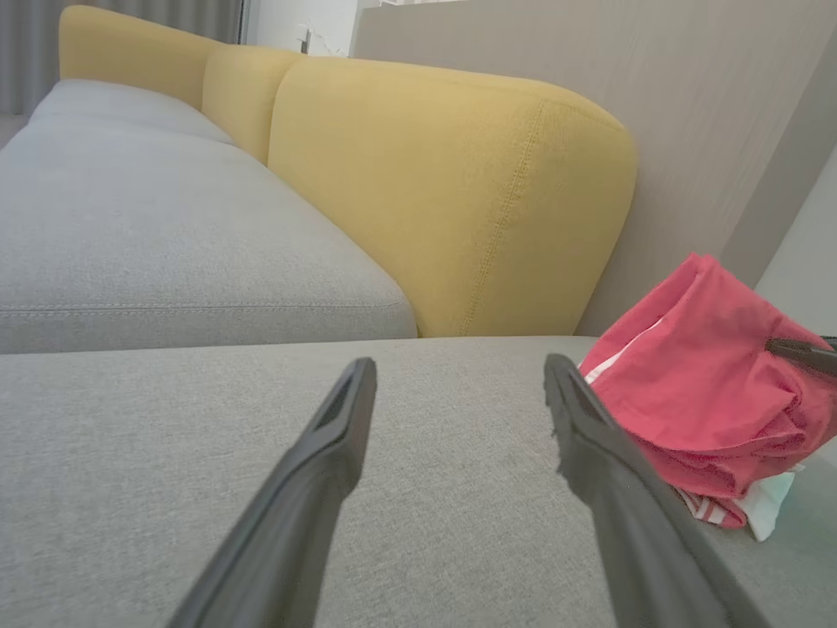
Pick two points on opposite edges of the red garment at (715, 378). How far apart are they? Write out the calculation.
Real span ≈ 15.2 cm
Opposite edges: (643, 299), (793, 465)
Span in pixels = √((793 - 643)² + (465 - 299)²) = 224 px
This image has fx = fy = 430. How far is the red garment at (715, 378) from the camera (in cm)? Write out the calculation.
Distance from the camera = focal length × real span / span in pixels = 430 × 15.2 / 224 = 29.2 cm
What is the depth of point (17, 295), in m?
0.37
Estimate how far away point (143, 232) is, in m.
0.49
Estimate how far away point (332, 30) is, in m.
1.69
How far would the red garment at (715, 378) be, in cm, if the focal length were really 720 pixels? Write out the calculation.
Distance from the camera = focal length × real span / span in pixels = 720 × 15.2 / 224 = 48.9 cm
